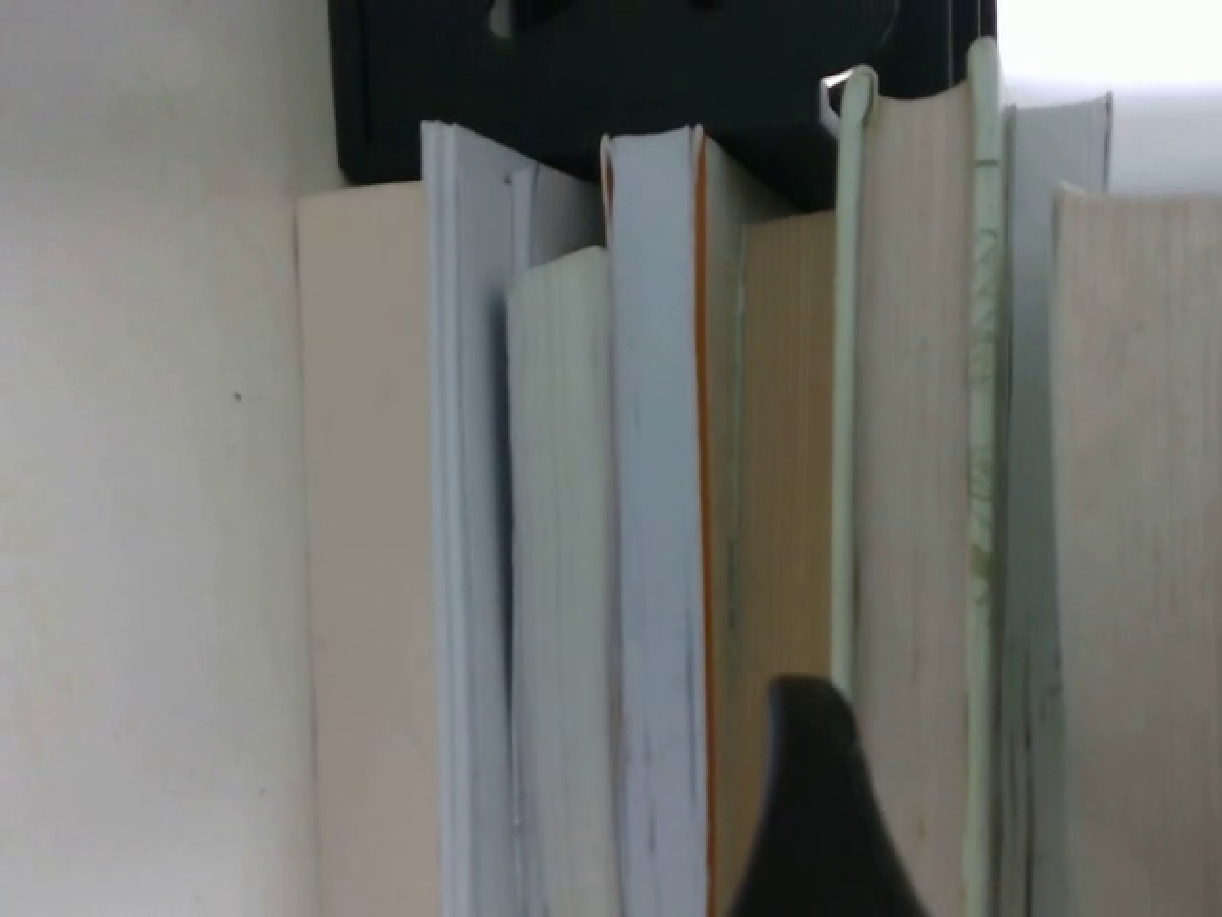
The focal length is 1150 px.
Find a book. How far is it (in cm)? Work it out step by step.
Pixel: (923, 170)
Edge pixels: (912, 871), (925, 99)
Size in the image = √((925 − 912)² + (871 − 99)²) = 772 px
Real size ≈ 11.0 cm
Distance = focal length × real size ÷ size in the image = 1150 × 11.0 ÷ 772 = 16.4 cm
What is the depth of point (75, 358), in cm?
16.4
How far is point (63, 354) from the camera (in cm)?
16.2
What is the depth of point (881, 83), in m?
0.176
